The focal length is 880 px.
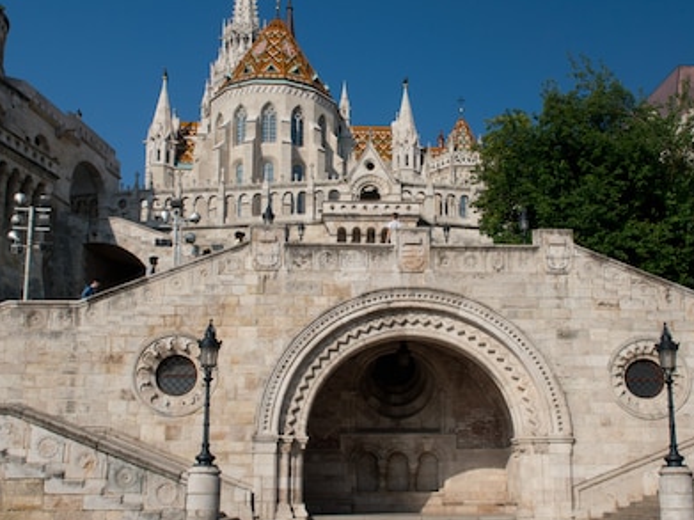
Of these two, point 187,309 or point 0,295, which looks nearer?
point 187,309

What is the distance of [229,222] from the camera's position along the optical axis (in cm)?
5724

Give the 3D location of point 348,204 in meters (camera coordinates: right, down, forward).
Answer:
(0.12, -3.35, 53.50)

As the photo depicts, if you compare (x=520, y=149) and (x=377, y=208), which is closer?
(x=520, y=149)

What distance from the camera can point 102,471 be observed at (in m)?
13.5

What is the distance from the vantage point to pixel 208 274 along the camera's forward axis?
1775 centimetres

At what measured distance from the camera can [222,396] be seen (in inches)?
673

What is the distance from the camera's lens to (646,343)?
17497 millimetres

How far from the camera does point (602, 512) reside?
16.5 meters

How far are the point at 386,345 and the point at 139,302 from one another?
524 centimetres

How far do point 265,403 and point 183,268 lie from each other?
3.14m

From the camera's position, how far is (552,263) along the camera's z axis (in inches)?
702

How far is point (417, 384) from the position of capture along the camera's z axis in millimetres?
19673

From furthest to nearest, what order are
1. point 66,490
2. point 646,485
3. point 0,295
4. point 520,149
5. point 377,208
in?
point 377,208
point 0,295
point 520,149
point 646,485
point 66,490

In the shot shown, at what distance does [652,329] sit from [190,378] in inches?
364

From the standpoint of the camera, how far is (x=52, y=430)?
1349cm

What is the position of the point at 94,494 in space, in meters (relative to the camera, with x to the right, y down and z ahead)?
(-3.75, 3.49, 13.39)

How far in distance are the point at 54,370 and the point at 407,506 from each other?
7871mm

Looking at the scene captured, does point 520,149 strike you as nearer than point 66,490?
No

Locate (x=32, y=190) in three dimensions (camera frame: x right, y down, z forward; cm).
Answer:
(-1386, -307, 3939)

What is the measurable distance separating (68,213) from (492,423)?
105 feet

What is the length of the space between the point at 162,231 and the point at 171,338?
31974mm

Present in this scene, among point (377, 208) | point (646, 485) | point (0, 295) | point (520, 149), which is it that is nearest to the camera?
point (646, 485)
